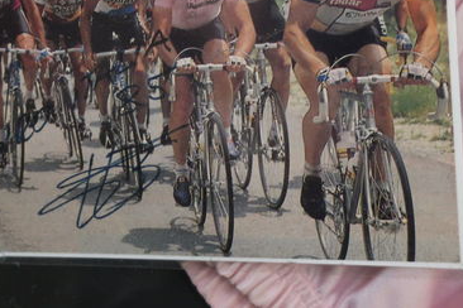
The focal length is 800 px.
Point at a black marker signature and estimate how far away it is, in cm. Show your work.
Position in the image: (100, 187)
Edge pixels: (39, 215), (187, 125)
Apparent size = sqrt((187 - 39)**2 + (215 - 125)**2) = 173 px
Actual size ~ 8.0 cm
Distance = focal length * actual size / apparent size = 800 * 8.0 / 173 = 37.0 cm
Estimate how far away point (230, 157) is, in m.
0.353
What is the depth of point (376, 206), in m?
0.339
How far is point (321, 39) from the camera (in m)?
0.336
